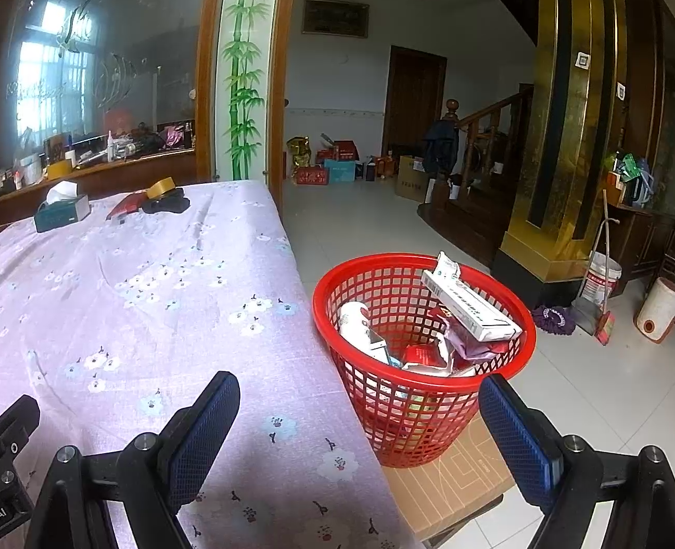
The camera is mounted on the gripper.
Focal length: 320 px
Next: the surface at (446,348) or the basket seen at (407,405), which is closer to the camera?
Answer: It looks like the basket seen at (407,405) is nearer.
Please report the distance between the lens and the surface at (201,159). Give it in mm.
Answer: It's roughly 965mm from the lens.
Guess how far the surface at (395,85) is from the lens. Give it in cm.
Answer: About 409.0cm.
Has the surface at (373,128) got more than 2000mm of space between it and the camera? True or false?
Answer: true
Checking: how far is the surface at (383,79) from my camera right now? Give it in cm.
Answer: Roughly 401.3cm from the viewpoint.
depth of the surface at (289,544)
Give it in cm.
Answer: Close to 11.5cm.
